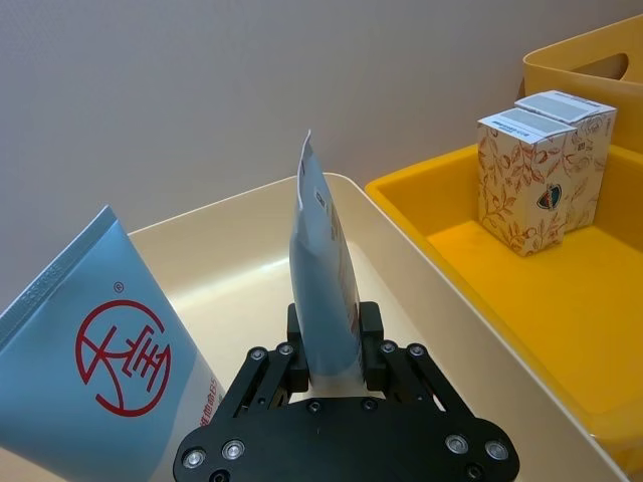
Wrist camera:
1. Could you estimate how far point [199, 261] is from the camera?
about 37.2cm
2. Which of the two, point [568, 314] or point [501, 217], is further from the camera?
point [501, 217]
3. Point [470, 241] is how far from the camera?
about 34.7cm
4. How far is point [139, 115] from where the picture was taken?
about 30.7cm
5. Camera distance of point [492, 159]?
about 30.6cm
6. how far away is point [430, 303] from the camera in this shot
about 23.5cm
